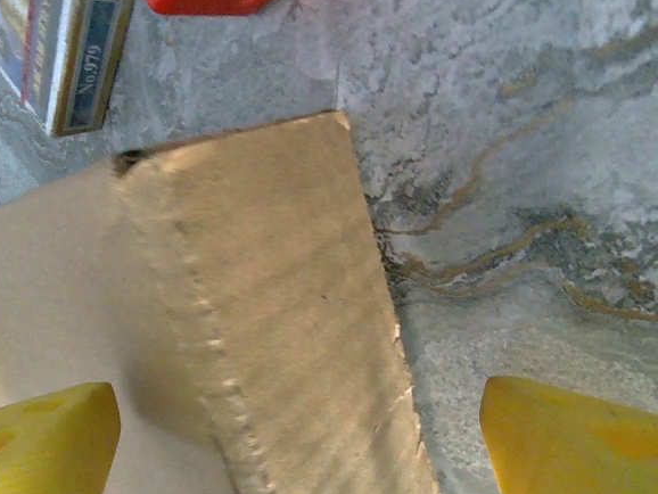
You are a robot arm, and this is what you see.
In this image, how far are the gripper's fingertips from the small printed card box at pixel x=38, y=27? I estimate 13.3 cm.
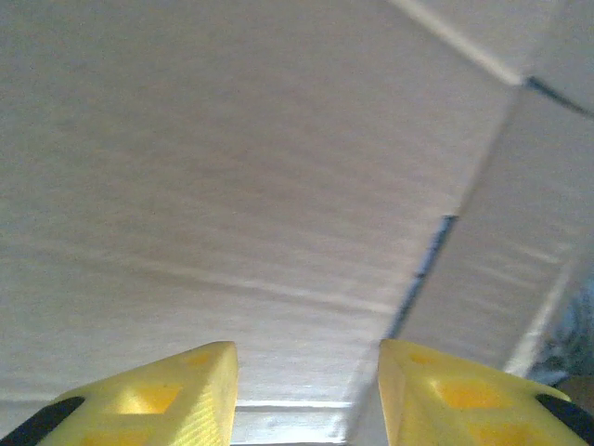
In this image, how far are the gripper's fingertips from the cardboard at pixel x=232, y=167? I estimate 5.5 cm.
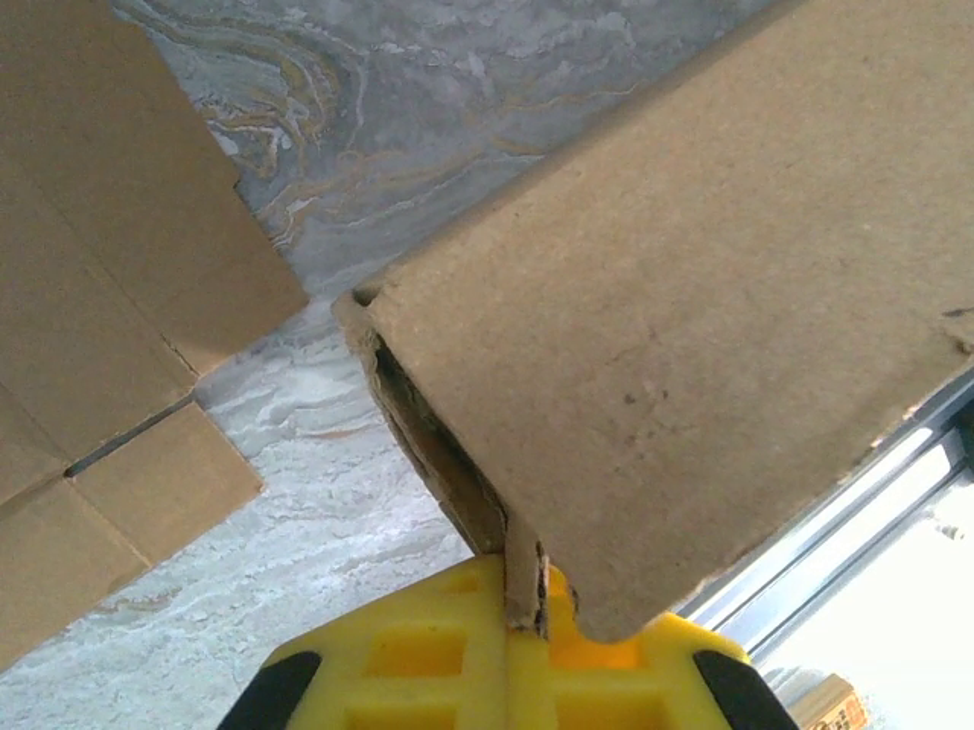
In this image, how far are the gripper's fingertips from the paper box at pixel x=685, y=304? I estimate 5.2 cm.
